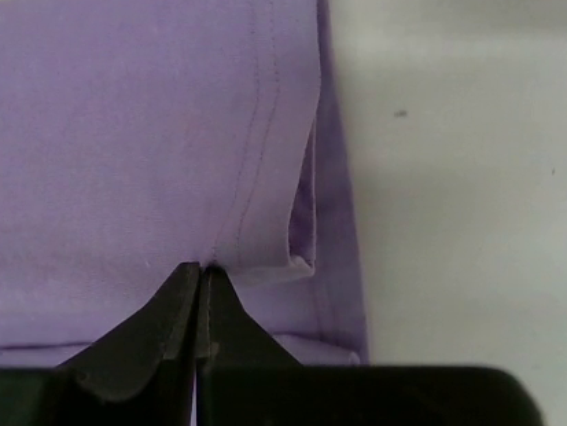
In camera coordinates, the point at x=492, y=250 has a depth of 21.2 centimeters.
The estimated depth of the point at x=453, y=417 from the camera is 3.4 centimeters.
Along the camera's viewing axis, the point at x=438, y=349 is 23.0 centimeters out.
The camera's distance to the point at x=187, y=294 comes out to 11.4 centimeters.
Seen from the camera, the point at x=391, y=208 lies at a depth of 20.7 centimeters.
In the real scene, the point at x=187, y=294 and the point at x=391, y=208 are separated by 11.3 centimeters, point to point.
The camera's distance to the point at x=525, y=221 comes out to 20.8 centimeters.
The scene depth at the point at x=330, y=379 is 3.4 centimeters.
